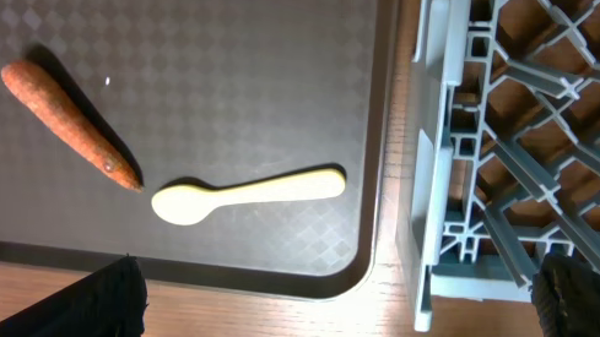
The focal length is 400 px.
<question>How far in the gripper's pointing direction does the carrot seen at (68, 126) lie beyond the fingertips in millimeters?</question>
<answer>approximately 197mm</answer>
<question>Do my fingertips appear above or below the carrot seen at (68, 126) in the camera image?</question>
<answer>below</answer>
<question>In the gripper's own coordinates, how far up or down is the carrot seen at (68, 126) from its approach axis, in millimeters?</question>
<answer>down by 38mm</answer>
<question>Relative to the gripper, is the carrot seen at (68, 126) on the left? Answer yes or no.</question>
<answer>yes</answer>
